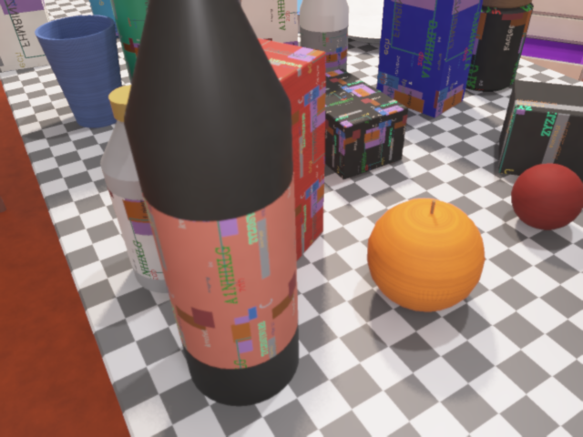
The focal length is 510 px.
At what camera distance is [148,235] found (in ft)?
1.18

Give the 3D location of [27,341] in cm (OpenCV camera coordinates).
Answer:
(-64.7, 30.3, 124.4)

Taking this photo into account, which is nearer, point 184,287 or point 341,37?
point 184,287

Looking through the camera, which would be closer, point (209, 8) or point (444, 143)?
point (209, 8)

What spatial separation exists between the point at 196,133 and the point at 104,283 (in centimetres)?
25.0

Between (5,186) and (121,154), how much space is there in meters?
1.71

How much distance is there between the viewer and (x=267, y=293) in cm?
26.5

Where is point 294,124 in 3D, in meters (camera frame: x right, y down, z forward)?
(0.002, -0.064, 0.343)

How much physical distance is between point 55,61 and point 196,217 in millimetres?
432

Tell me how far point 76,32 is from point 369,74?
0.38 meters

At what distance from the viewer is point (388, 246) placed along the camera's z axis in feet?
1.12

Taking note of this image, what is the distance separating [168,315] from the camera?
1.244 feet

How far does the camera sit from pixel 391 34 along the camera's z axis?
596mm

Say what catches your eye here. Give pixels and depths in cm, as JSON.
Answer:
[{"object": "cup", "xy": [84, 65], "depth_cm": 55.7}, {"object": "box", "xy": [361, 126], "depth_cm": 48.2}, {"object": "ball", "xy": [547, 197], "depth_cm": 40.7}]

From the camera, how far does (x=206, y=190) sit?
0.21 meters

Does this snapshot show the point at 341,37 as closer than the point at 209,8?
No

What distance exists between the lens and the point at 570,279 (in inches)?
15.56

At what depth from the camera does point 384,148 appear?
20.26 inches
